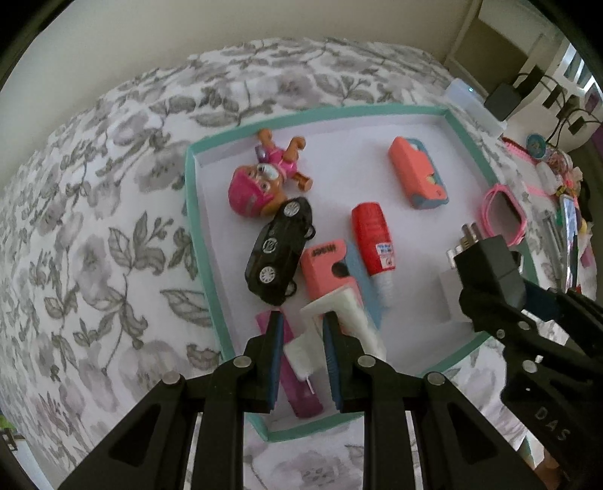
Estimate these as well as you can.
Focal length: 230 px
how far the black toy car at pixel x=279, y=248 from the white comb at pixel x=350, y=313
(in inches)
Taking depth into account, the black toy car at pixel x=279, y=248 and the white comb at pixel x=350, y=313 are 2.3 inches apart.
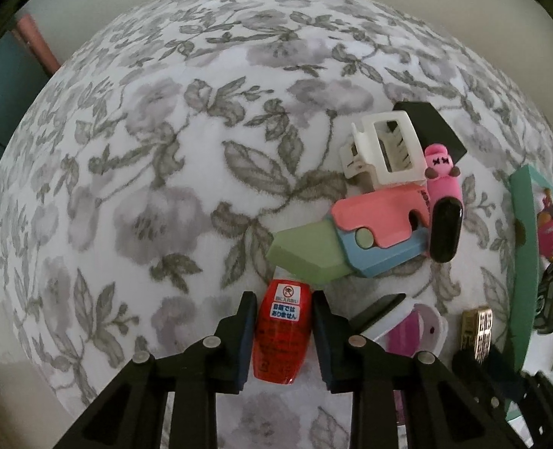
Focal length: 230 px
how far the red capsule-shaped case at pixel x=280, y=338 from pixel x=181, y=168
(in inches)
Taking depth into account, the red capsule-shaped case at pixel x=280, y=338 and pixel x=181, y=168 are 4.9 inches apart.
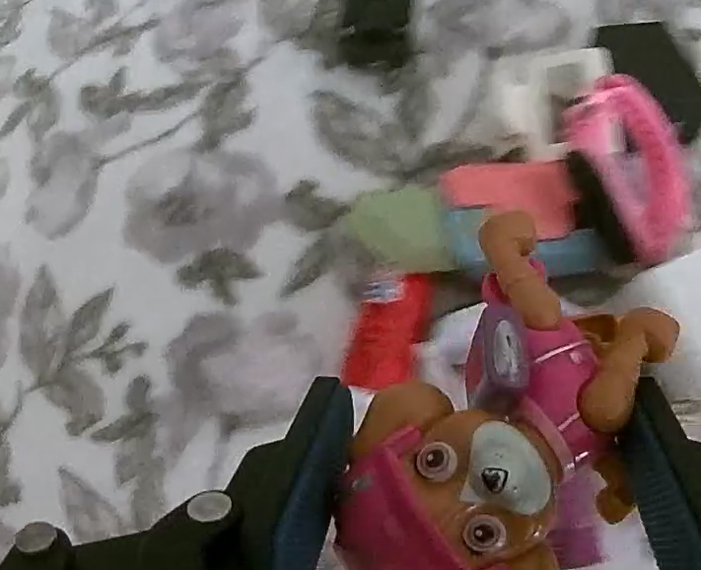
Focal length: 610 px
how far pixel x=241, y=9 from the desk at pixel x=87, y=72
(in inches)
Taking depth into account, pixel x=241, y=9 and the desk at pixel x=87, y=72 are 3.7 inches apart.
